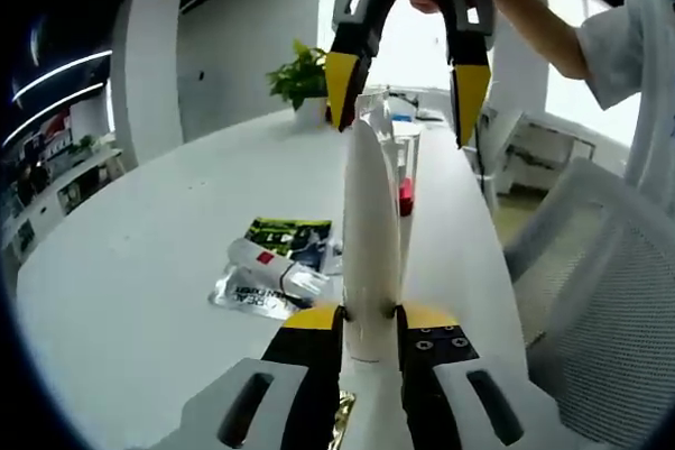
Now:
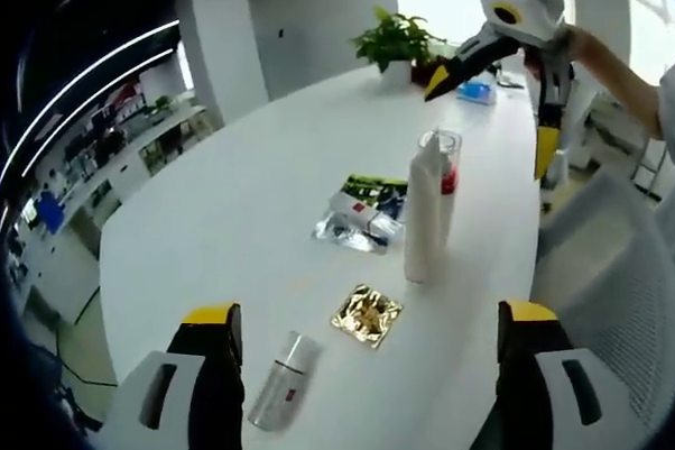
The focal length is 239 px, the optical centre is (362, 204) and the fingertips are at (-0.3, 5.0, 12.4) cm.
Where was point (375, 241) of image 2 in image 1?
[294, 304]
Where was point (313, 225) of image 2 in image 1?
[211, 285]
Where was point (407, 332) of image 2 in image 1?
[371, 435]
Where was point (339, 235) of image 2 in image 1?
[244, 298]
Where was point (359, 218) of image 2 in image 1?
[267, 272]
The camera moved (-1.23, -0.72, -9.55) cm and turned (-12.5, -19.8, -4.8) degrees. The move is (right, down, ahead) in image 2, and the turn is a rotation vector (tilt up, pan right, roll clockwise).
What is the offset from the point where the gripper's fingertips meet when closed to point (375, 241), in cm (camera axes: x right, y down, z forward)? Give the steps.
Match in image 1: (294, 304)
Lens distortion: small
Corrected for the turn = (294, 304) rotated by (12.5, 19.8, 4.8) degrees = (375, 242)
Disparity in y = 242 - 241 = 1 px, too small to triangulate
Estimated depth ≈ 33.3 cm
Right of the camera = (x - centre x) × depth / focal length = (375 - 362) × 33.3 / 239 = 1.8 cm
Down from the camera = (y - centre y) × depth / focal length = (241 - 204) × 33.3 / 239 = 5.2 cm
From the fingertips = (right, down, depth) - fingertips = (1.8, 5.2, 33.3) - (-0.3, 5.0, 12.4) = (2.1, 0.2, 20.9) cm
Is that point where the fingertips would close? no
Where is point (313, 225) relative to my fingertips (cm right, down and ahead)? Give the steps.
Match in image 1: (211, 285)
Lens distortion: too large to triangulate
Estimated depth ≈ 37.6 cm
Right of the camera = (x - centre x) × depth / focal length = (313 - 362) × 37.6 / 239 = -7.7 cm
Down from the camera = (y - centre y) × depth / focal length = (225 - 204) × 37.6 / 239 = 3.3 cm
From the fingertips = (right, down, depth) - fingertips = (-7.7, 3.3, 37.6) - (-0.3, 5.0, 12.4) = (-7.4, -1.7, 25.2) cm
Is that point where the fingertips would close? no
